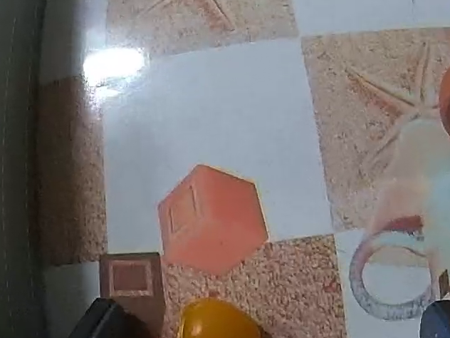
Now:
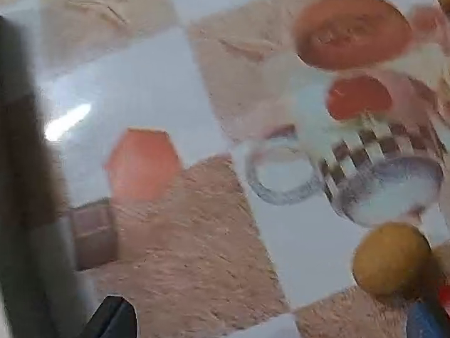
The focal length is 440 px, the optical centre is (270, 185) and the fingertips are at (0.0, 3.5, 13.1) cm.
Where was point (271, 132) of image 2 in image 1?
[392, 221]
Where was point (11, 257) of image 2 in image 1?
[10, 293]
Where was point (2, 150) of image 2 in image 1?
[24, 143]
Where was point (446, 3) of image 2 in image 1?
out of view
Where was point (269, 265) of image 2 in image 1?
out of view
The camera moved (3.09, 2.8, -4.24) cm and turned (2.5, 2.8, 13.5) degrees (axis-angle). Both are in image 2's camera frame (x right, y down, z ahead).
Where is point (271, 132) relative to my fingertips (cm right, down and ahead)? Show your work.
In image 1: (392, 221)
Lens distortion: small
With the camera's turn undone = (392, 221) rotated by (-2.5, -2.8, -13.5) degrees = (377, 213)
Parallax in x = 377 - 271 = 106 px
Pixels from centre = 377 - 270 = 107 px
Depth = (focal length · move right - pixels from centre · move ahead) / parallax = (440 · 3.09 - 107 · (-4.24)) / 106 = (1359.6 - (-453.68)) / 106 = 1813.28 / 106 = 17.1 cm
Right of the camera = (x - centre x) · depth / focal length = (271 - 270) · 17.1 / 440 = 0.0 cm
Down from the camera = (y - centre y) · depth / focal length = (132 - 185) · 17.1 / 440 = -2.1 cm
Offset = (right, down, depth) - fingertips = (0.0, -2.1, 17.1) - (0.0, 3.5, 13.1) = (0.0, -5.6, 4.0) cm
Would closing now pinch that exact spot? no
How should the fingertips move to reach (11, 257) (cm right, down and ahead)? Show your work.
In image 1: (10, 293)
Lens distortion: too large to triangulate
Depth ≈ 13.7 cm
Right of the camera ≈ -9.3 cm
Down from the camera ≈ 2.6 cm
Offset = (right, down, depth) - fingertips = (-9.3, 2.6, 13.7) - (0.0, 3.5, 13.1) = (-9.3, -0.9, 0.6) cm
Would closing now pinch that exact spot? no
